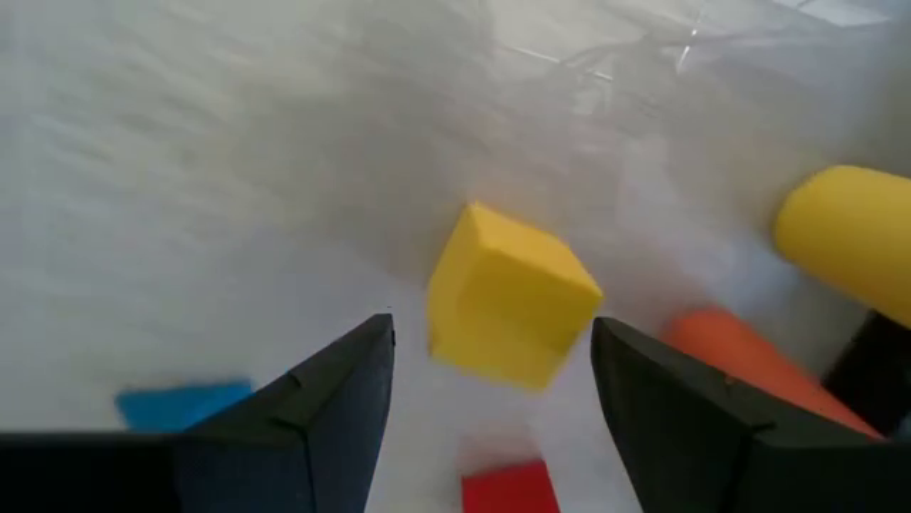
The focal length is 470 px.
<question>Please state the horizontal and vertical adjustment that aligns the gripper's axis with the small yellow block at column 508, row 297. Reply in plain English.</question>
<answer>The gripper is lined up with the small yellow block at column 508, row 297 once it moves 0.0 inches right and 0.5 inches up.</answer>
<question>the move, not forward, that aims the claw at the yellow cylinder block at column 847, row 227? Reply in plain English.</question>
<answer>The alignment correction needed for the yellow cylinder block at column 847, row 227 in the tool frame is 3.2 inches right and 0.9 inches up.</answer>
<question>How far ahead, along the approach direction, is the yellow cylinder block at column 847, row 227 from the gripper fingers? Reply in plain English.</question>
<answer>Along the tool axis, the yellow cylinder block at column 847, row 227 sits beyond the tool tip by 0.3 inches.</answer>
